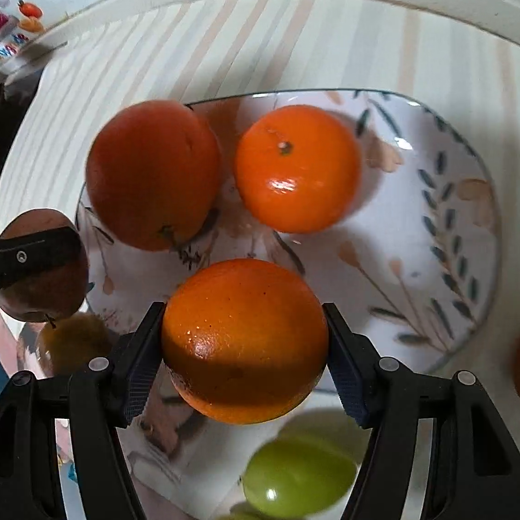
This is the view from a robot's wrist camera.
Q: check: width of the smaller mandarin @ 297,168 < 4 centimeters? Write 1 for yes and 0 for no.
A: 0
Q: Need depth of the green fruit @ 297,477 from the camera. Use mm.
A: 97 millimeters
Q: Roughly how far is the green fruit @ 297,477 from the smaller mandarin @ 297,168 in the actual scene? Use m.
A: 0.142 meters
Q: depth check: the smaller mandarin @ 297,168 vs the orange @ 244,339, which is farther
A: the smaller mandarin
